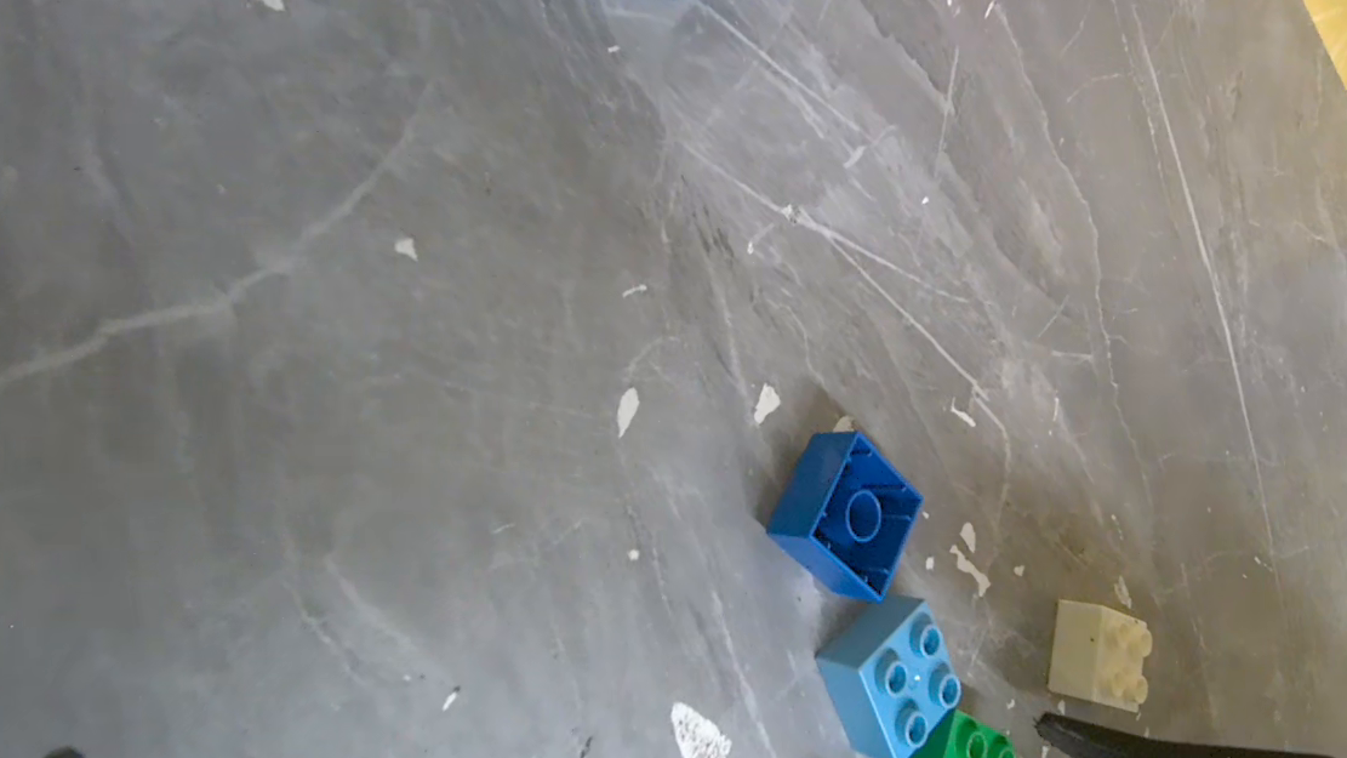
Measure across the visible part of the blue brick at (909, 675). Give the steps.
Physical size ≈ 3.6 cm
Edge pixels: (836, 707), (949, 659)
Size in the image = √((949 − 836)² + (707 − 659)²) = 123 px
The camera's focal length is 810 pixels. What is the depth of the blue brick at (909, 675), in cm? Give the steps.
Distance from the camera = focal length × physical size / size in the image = 810 × 3.6 / 123 = 23.7 cm
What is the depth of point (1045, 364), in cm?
31.3
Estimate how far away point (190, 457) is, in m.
0.15
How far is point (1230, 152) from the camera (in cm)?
43.2
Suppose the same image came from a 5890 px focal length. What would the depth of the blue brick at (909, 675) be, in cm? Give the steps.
Distance from the camera = focal length × physical size / size in the image = 5890 × 3.6 / 123 = 172.4 cm
